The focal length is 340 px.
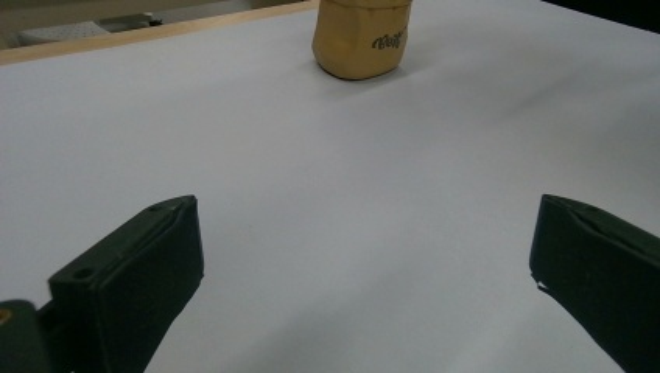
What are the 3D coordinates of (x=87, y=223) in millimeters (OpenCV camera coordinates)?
(-124, 19, 171)

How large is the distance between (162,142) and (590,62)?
0.43m

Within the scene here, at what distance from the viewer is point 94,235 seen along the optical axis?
0.17 meters

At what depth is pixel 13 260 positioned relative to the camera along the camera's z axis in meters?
0.15

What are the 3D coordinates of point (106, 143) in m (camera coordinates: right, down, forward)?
(-0.144, -0.028, 0.216)

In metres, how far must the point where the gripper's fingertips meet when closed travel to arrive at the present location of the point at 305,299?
0.06

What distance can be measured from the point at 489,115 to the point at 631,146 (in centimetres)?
10.3

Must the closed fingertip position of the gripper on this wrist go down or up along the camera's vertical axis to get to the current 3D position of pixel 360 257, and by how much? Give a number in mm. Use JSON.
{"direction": "down", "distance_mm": 27}

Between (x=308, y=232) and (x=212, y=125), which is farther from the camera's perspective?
(x=212, y=125)

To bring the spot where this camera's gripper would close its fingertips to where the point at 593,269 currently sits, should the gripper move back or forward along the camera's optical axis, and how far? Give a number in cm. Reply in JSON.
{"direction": "back", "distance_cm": 4.2}

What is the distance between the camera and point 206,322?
0.454 ft

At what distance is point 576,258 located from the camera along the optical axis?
0.08 meters

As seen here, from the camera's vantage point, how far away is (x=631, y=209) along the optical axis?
202mm

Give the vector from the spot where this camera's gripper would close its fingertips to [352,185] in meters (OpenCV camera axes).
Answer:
(0.004, -0.008, 0.089)

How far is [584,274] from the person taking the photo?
7.4 centimetres

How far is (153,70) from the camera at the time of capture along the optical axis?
290mm

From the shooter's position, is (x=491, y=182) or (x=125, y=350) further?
(x=491, y=182)

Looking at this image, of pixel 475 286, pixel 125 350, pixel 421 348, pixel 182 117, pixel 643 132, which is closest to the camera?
pixel 125 350

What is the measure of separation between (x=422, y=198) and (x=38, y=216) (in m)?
0.21

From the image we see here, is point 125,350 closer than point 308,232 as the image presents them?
Yes

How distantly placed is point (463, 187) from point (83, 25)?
1.91m

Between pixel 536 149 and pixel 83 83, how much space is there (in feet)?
1.15

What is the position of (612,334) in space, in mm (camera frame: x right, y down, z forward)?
(58, 31, 70)

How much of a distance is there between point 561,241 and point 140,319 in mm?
93

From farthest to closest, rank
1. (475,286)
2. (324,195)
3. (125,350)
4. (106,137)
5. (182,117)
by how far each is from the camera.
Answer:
(182,117)
(106,137)
(324,195)
(475,286)
(125,350)

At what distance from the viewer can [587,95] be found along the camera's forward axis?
307 mm

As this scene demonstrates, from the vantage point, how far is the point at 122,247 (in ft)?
0.21
